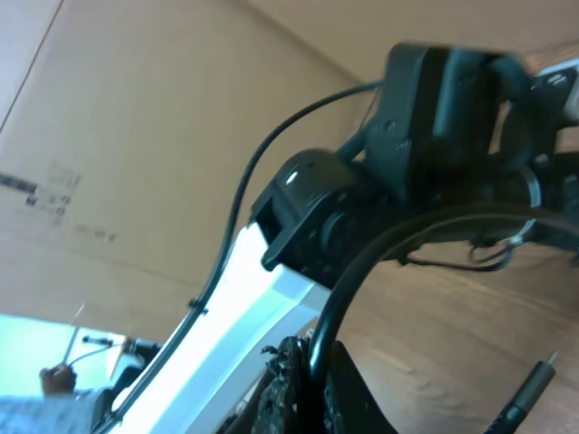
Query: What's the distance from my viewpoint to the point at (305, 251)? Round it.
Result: Somewhere near 8 inches.
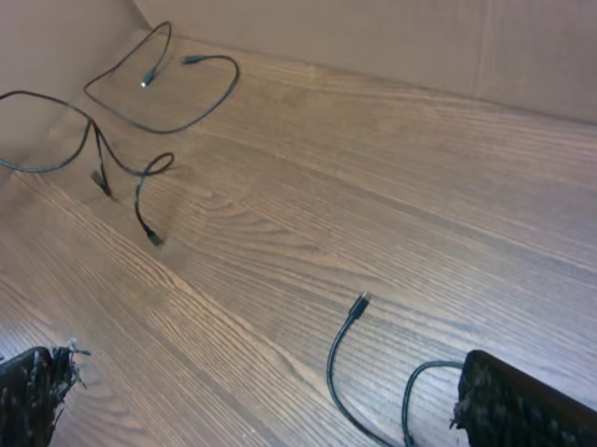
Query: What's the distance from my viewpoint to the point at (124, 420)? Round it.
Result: Somewhere near 18 inches.
